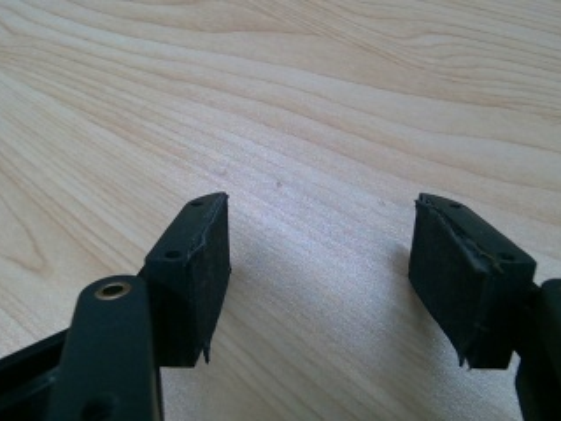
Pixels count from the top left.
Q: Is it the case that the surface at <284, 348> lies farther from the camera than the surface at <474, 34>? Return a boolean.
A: False
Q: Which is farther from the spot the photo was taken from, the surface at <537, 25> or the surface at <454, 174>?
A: The surface at <537, 25>.
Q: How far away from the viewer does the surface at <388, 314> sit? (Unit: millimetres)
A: Approximately 101 millimeters.
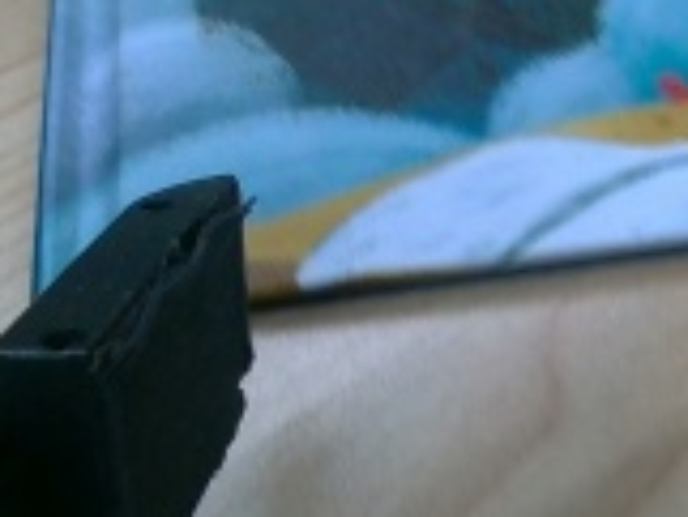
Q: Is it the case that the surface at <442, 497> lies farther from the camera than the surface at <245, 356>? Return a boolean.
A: True
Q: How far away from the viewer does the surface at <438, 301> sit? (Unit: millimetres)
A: Approximately 131 millimeters.
